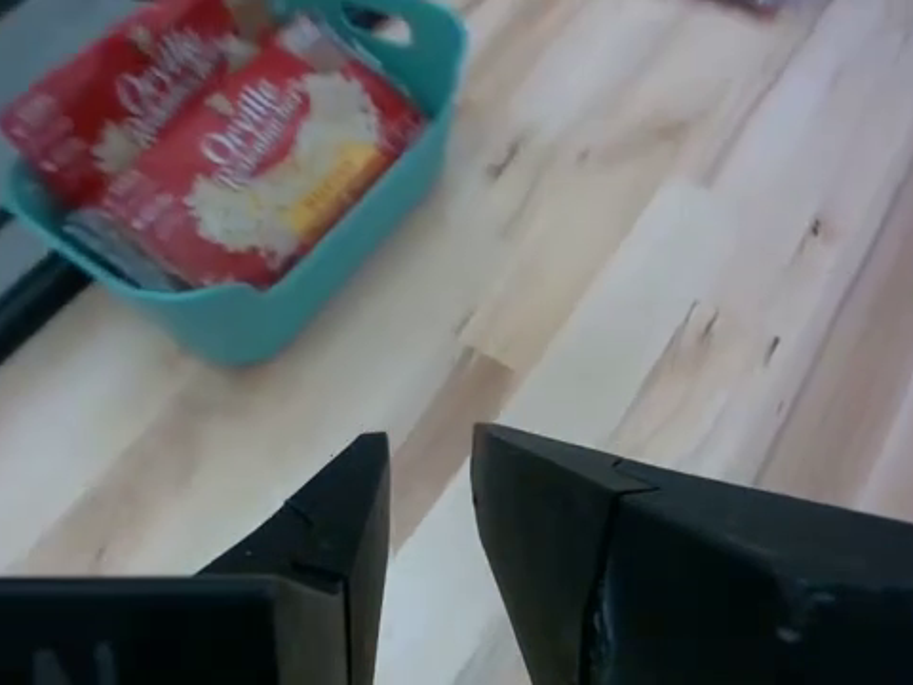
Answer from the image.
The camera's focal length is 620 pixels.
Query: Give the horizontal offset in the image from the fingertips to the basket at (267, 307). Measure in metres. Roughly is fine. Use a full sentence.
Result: In the left-right direction, the basket at (267, 307) is displaced from the claw by 0.05 metres to the left.
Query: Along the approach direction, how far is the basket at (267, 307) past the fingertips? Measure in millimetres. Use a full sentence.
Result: The along-axis distance from the fingertips to the basket at (267, 307) works out to 151 millimetres.
